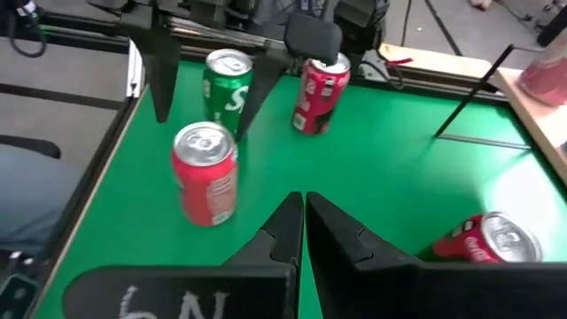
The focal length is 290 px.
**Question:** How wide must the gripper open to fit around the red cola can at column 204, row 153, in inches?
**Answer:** 2.2 inches

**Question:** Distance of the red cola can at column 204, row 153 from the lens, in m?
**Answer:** 0.264 metres

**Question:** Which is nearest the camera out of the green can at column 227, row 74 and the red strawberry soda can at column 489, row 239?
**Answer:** The red strawberry soda can

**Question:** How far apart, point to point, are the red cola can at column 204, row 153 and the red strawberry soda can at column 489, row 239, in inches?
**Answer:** 10.6 inches

